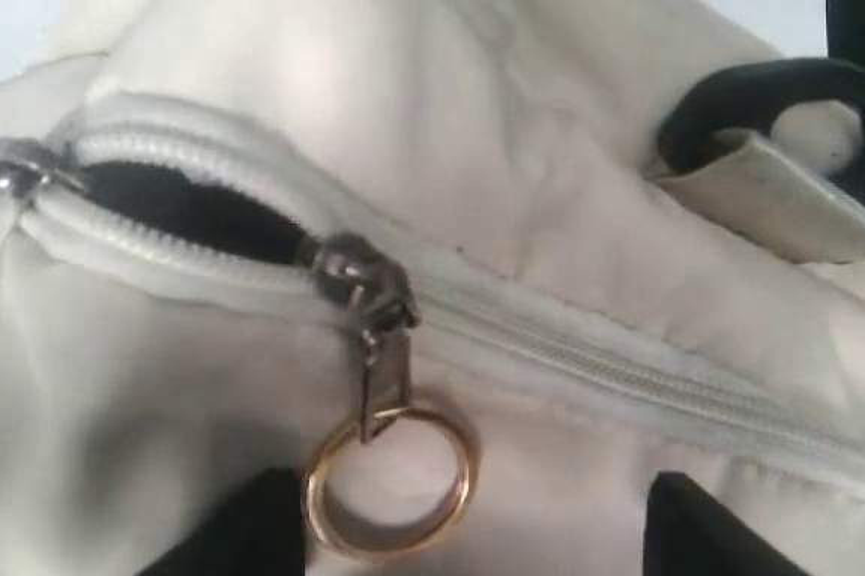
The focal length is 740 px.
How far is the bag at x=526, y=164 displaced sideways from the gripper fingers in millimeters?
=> right 9
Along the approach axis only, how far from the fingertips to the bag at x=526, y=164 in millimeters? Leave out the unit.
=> 27
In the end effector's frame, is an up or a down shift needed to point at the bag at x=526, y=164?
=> up
